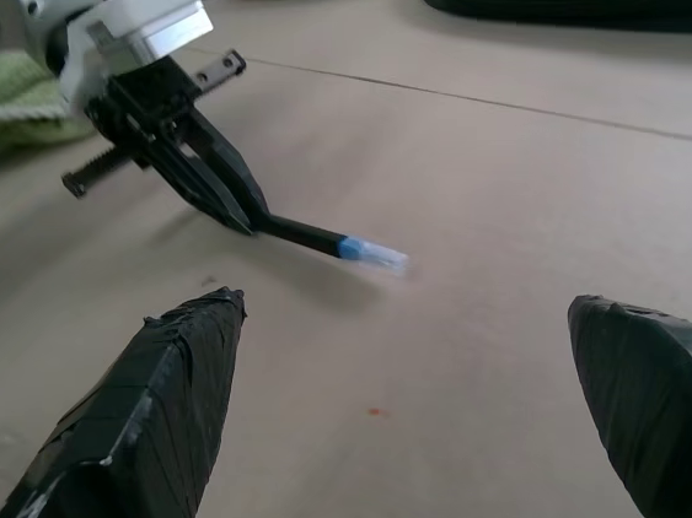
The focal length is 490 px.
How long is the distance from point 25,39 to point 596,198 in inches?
11.54

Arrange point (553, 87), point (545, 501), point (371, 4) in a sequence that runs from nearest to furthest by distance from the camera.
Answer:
point (545, 501), point (553, 87), point (371, 4)

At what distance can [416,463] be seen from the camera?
0.512 ft

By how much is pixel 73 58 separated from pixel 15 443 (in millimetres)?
173

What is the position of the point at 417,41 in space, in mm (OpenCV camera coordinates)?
(58, -177, 392)

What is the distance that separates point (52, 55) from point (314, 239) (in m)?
0.161

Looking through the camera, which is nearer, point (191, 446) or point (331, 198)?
point (191, 446)

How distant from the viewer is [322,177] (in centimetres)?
28.1

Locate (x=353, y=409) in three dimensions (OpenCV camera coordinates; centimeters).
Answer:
(0.3, 5.6, 17.7)

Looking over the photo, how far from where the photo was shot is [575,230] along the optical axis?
215mm

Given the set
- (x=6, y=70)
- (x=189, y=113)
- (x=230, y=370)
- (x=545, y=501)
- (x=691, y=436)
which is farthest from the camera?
(x=6, y=70)

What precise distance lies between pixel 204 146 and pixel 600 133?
0.697 ft

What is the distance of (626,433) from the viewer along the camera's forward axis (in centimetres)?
7.8

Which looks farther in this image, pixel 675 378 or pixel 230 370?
pixel 230 370

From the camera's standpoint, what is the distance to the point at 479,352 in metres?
0.182

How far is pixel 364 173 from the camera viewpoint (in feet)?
0.906

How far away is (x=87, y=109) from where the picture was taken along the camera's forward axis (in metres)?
0.244

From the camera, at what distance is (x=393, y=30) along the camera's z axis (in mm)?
419

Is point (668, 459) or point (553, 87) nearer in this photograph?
point (668, 459)

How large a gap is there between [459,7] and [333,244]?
0.915 feet

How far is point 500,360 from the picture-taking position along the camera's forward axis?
17.7 centimetres

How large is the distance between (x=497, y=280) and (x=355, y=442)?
0.090 metres

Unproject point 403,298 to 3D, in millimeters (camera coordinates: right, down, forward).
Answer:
(25, 18, 209)
